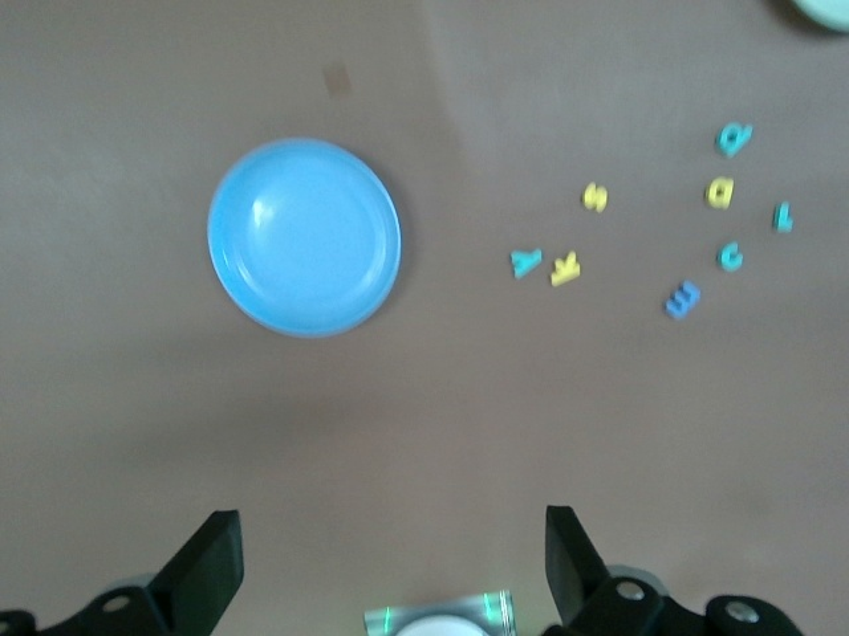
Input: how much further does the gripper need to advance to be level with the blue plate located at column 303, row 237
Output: Something like 39.3 centimetres.
